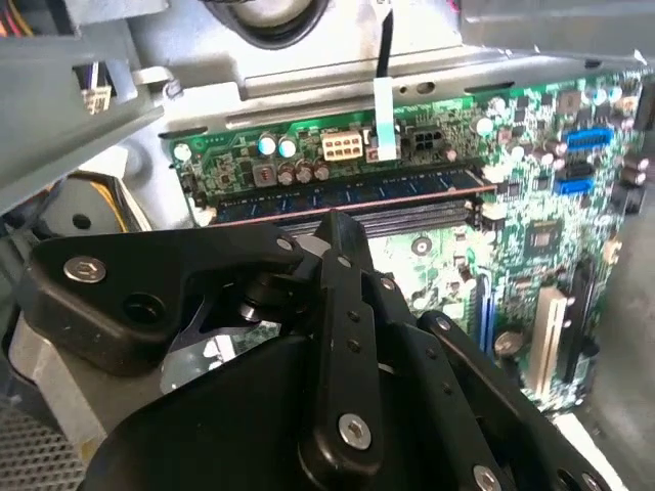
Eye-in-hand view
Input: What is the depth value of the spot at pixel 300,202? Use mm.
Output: 193 mm, roughly.
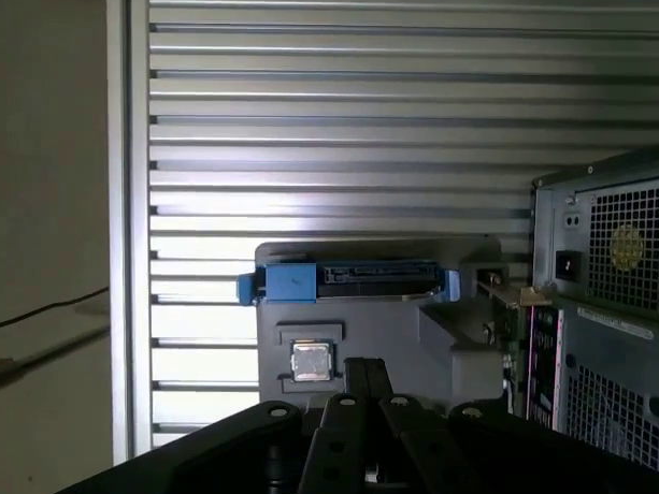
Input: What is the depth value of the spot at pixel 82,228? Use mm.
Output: 1191 mm, roughly.
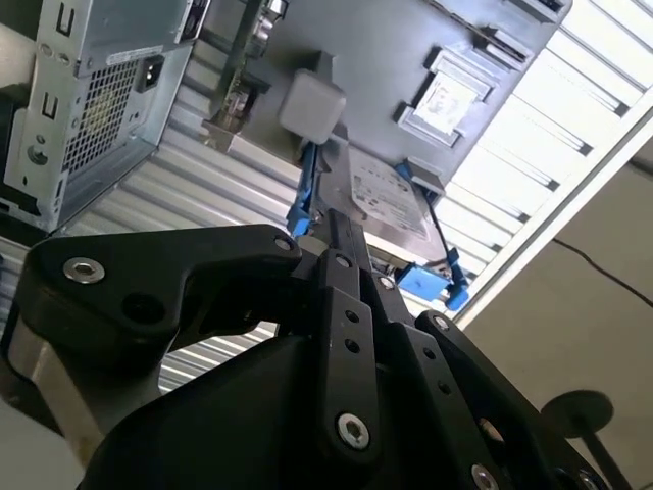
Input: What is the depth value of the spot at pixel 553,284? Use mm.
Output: 1435 mm, roughly.
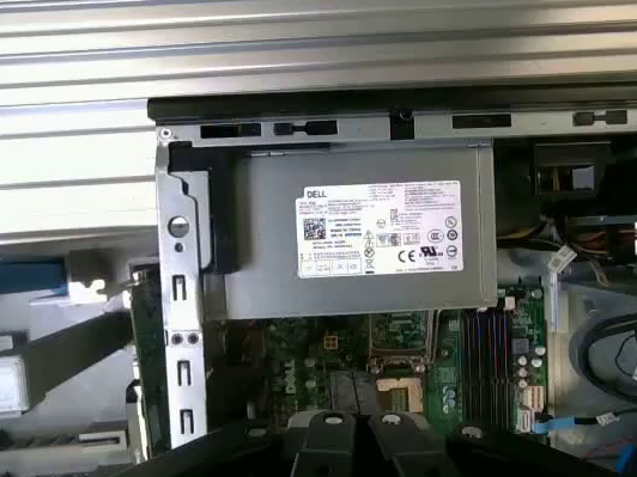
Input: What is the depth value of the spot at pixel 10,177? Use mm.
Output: 377 mm, roughly.
